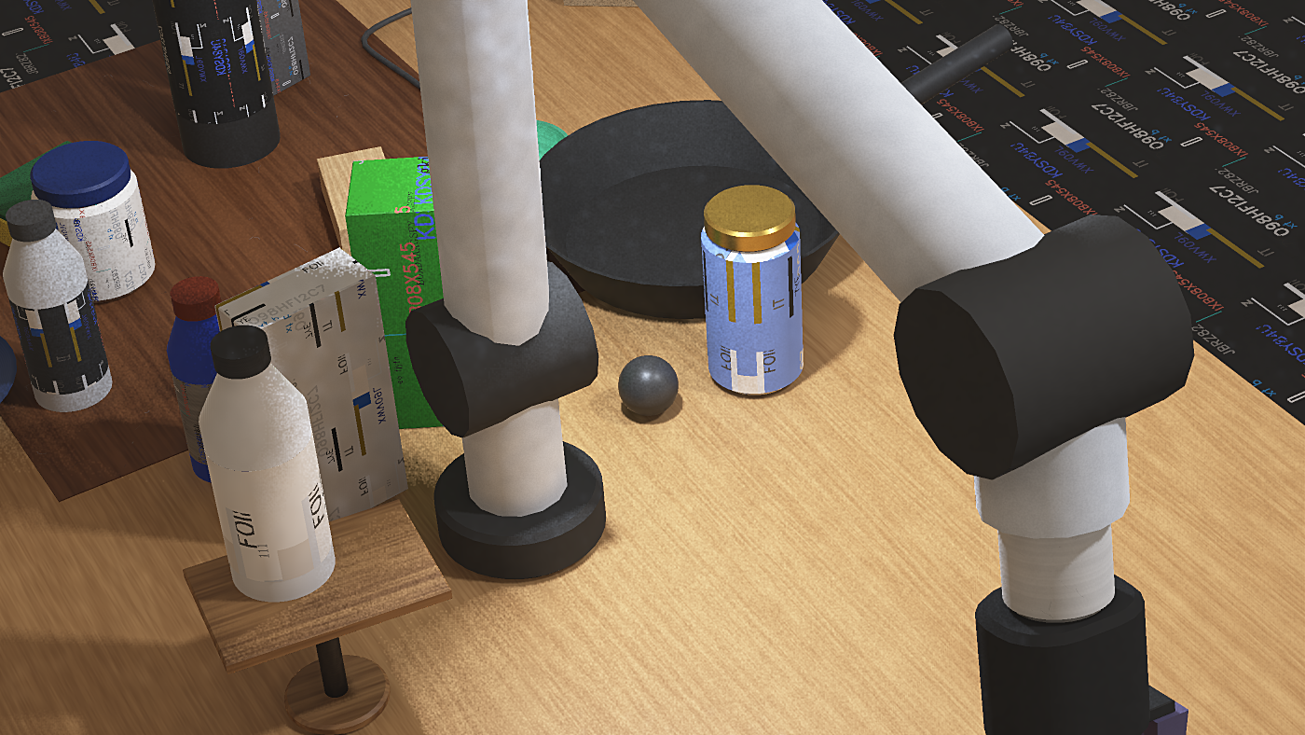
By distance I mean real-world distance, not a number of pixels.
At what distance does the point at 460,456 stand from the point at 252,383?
0.907 ft

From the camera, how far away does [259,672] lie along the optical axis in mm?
1452

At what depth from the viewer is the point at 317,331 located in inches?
57.78

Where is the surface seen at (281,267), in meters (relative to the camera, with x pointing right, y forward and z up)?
(-0.269, 1.785, 0.073)

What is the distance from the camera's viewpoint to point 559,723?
140.5 cm

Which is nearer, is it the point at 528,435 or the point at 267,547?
the point at 267,547

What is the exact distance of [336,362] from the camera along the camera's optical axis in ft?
4.885

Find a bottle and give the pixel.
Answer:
[264,472]

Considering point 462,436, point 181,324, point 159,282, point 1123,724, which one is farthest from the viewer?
point 159,282

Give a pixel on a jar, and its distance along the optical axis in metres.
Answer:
[752, 289], 1.576 metres

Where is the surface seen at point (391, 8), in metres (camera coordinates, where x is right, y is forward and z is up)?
(-0.220, 2.083, 0.303)

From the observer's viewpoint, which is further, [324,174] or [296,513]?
[324,174]

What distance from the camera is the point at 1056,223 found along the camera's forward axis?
3131mm

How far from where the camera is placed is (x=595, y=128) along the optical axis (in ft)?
6.005

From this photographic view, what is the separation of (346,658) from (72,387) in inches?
13.10

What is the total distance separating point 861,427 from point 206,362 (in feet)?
1.381

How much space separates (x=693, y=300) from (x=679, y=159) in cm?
20.5

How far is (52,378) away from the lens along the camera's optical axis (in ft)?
5.398

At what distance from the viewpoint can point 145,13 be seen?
371.1 cm
